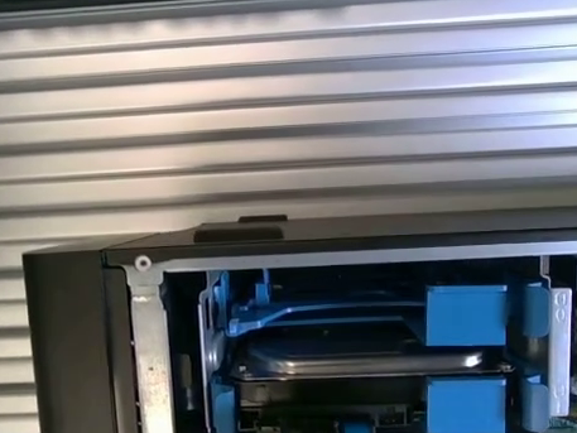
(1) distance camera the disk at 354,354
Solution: ~6.9 inches
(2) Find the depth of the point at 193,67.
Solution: ~12.7 inches
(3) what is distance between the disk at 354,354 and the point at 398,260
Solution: ~1.8 inches
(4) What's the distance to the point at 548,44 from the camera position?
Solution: ~12.7 inches
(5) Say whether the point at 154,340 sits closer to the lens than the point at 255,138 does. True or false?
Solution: true
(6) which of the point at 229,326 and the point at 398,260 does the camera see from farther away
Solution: the point at 229,326
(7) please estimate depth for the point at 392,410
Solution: ~6.7 inches
